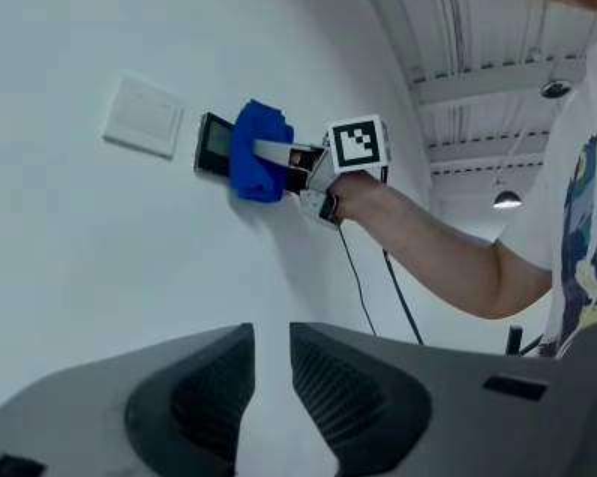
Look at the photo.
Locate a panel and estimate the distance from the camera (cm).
column 215, row 146, 29.6 cm
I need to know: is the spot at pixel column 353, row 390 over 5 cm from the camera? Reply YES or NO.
YES
